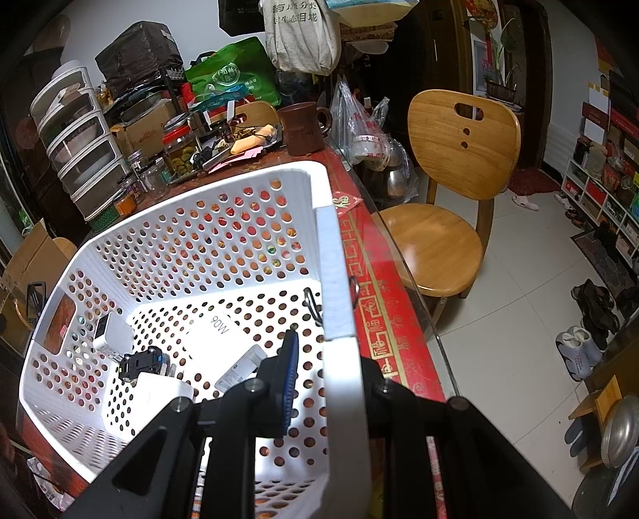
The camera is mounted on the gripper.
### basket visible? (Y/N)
Y.

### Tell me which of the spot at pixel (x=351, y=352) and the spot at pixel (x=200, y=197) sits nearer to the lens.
The spot at pixel (x=351, y=352).

